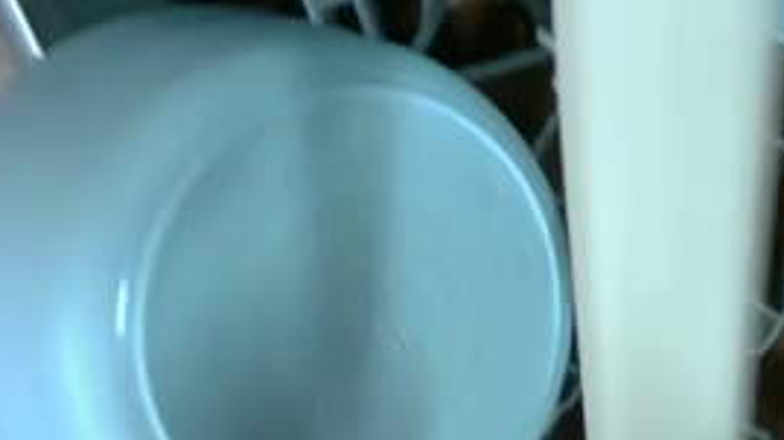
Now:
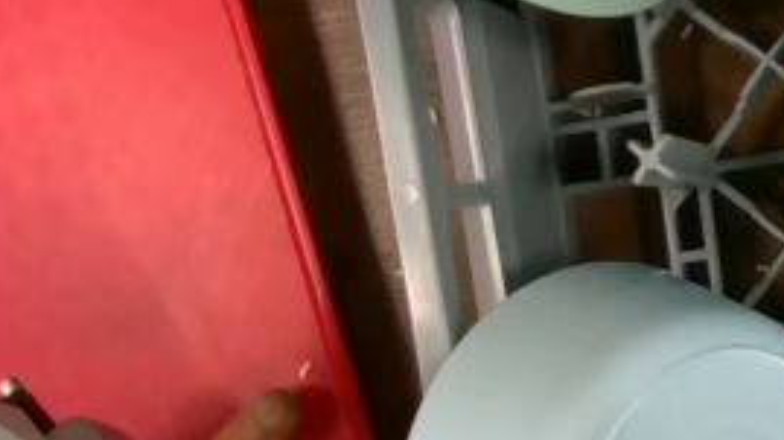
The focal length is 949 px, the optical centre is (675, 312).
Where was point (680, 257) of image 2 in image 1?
[318, 1]
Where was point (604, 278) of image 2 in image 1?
[143, 25]
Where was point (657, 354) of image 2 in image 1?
[212, 109]
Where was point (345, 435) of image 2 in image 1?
out of view
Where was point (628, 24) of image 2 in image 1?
out of view
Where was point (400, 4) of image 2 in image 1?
out of view
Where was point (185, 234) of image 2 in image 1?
out of view
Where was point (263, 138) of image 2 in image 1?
out of view
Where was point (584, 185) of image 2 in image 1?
out of view
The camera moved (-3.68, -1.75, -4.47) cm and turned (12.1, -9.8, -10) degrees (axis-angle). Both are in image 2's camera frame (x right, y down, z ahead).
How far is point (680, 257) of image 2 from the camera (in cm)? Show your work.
In image 1: (318, 1)
Lens distortion: small
Corrected for the turn = (318, 1) rotated by (-12.1, 9.8, 10) degrees = (542, 181)
Shift in x = 542 - 680 = -138 px
Pixels from centre = 542 - 675 = -133 px
Depth = (focal length · move right - pixels from centre · move ahead) / shift = (949 · (-3.68) - (-133) · (-4.47)) / (-138) = (-3492.32 - 594.51) / (-138) = -4086.83 / (-138) = 29.6 cm
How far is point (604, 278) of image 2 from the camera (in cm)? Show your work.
In image 1: (143, 25)
Lens distortion: small
Corrected for the turn = (143, 25) rotated by (-12.1, 9.8, 10) degrees = (391, 181)
Shift in x = 391 - 604 = -213 px
Pixels from centre = 391 - 675 = -284 px
Depth = (focal length · move right - pixels from centre · move ahead) / shift = (949 · (-3.68) - (-284) · (-4.47)) / (-213) = (-3492.32 - 1269.48) / (-213) = -4761.8 / (-213) = 22.4 cm
